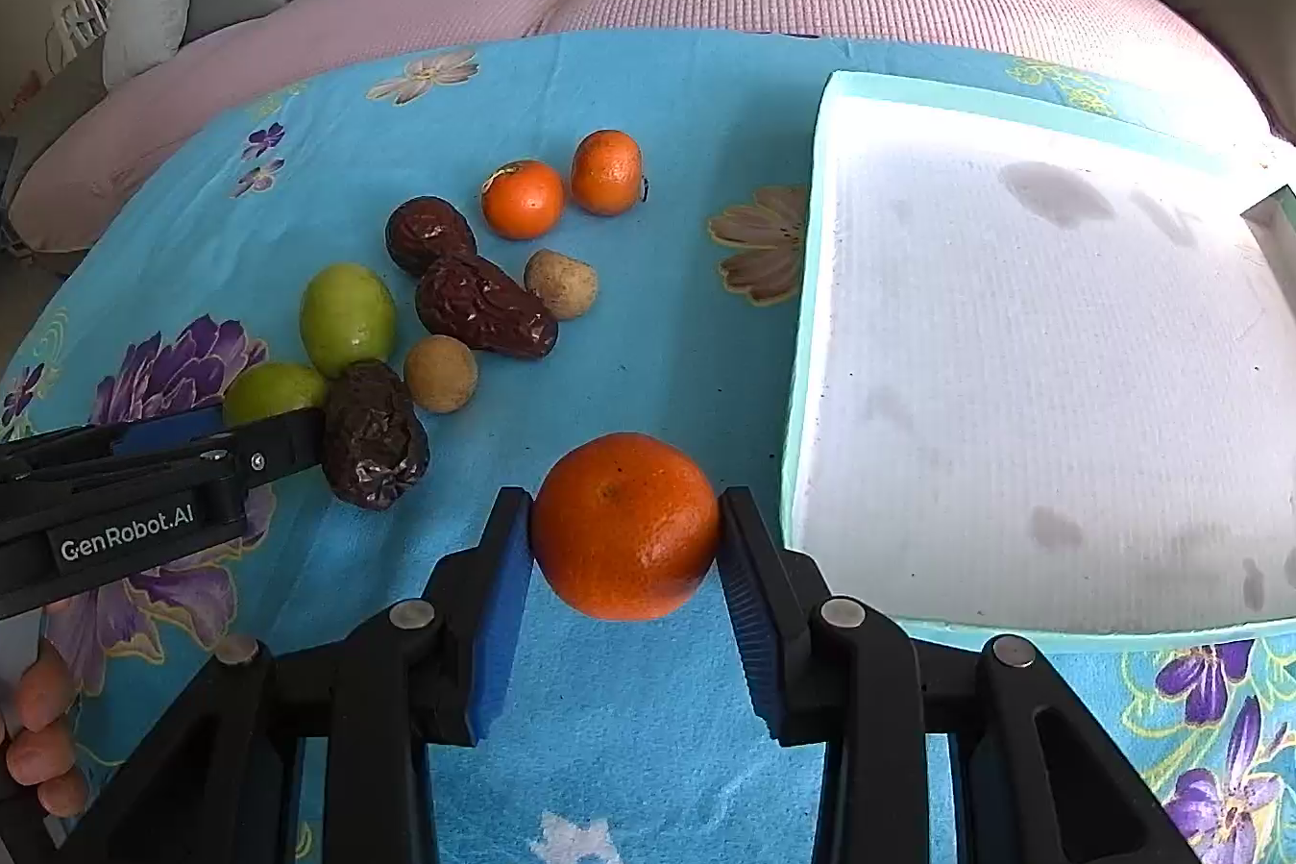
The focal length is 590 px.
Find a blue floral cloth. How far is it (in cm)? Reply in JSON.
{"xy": [629, 800], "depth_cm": 11.1}
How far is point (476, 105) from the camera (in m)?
0.333
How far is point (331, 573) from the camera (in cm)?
16.0
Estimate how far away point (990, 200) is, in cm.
21.0
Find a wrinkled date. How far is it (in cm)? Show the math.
Location: (469, 301)
Edges: (473, 348), (503, 272)
Size in pixels = sqrt((503 - 473)^2 + (348 - 272)^2) = 82 px
Real size: about 2.8 cm
Depth = focal length * real size / size in pixels = 590 * 2.8 / 82 = 20.1 cm
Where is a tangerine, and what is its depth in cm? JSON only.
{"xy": [623, 517], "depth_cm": 10.4}
